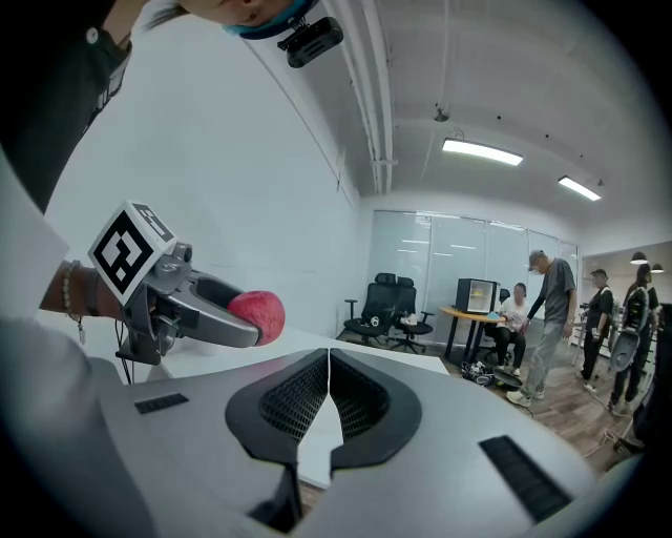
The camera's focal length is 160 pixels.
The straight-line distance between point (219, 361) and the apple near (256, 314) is 46.0 centimeters.
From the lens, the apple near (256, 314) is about 15.8 centimeters away.
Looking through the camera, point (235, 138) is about 50.4 centimeters away.
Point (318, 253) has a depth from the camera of 142.1 centimeters.
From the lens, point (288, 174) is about 88.6 centimeters away.
